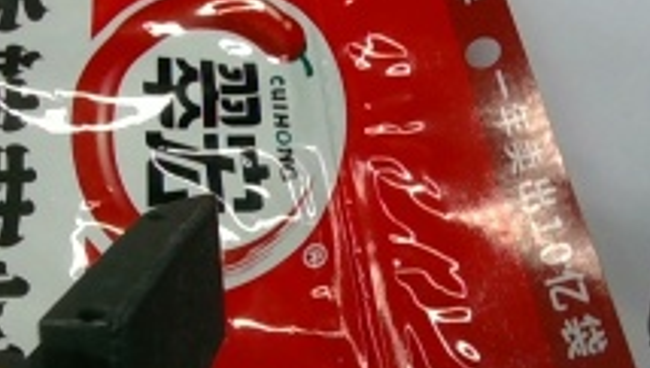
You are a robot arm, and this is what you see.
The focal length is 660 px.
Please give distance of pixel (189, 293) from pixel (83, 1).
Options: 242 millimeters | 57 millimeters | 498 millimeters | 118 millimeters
118 millimeters
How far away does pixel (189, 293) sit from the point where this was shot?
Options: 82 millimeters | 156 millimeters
82 millimeters
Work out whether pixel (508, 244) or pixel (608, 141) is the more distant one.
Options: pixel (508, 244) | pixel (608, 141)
pixel (608, 141)
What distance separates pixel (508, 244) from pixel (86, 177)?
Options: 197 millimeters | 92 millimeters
92 millimeters
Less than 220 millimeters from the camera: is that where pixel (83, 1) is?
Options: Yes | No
Yes
